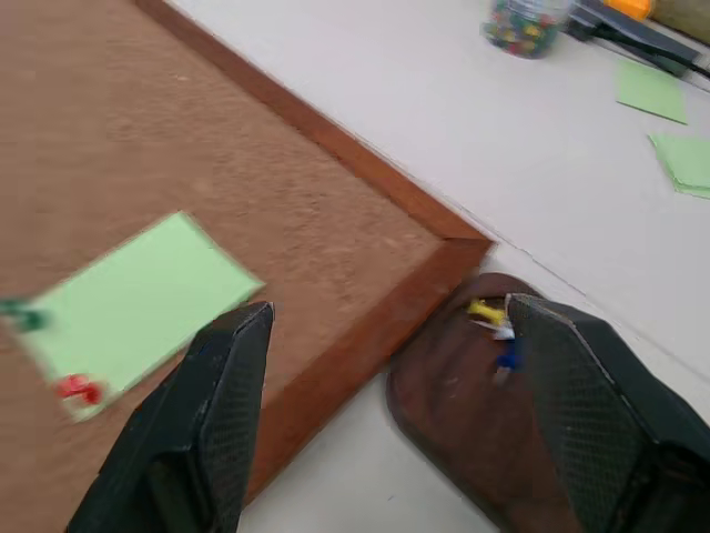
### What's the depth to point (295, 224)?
About 196 millimetres

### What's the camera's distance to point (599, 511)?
About 68 millimetres

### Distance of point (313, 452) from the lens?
About 151 millimetres

